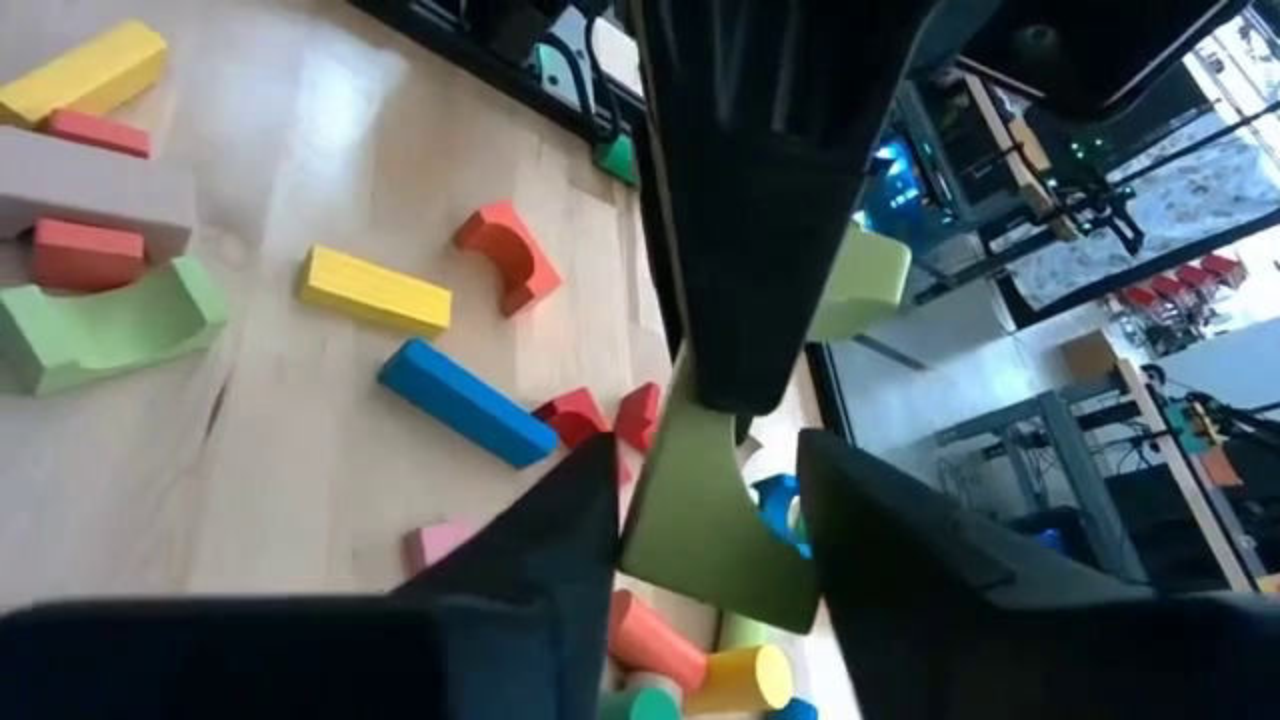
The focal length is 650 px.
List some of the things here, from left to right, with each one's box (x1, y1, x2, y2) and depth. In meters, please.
1. yellow rectangular block: [0, 20, 168, 128], 0.264 m
2. red block: [30, 218, 144, 292], 0.228 m
3. red block: [42, 108, 150, 158], 0.242 m
4. yellow rectangular block: [298, 246, 452, 338], 0.306 m
5. blue rectangular block: [378, 338, 558, 468], 0.306 m
6. red arch block: [454, 202, 562, 318], 0.383 m
7. red block: [534, 388, 608, 450], 0.363 m
8. red block: [616, 382, 660, 452], 0.408 m
9. yellow cylinder block: [684, 644, 794, 716], 0.328 m

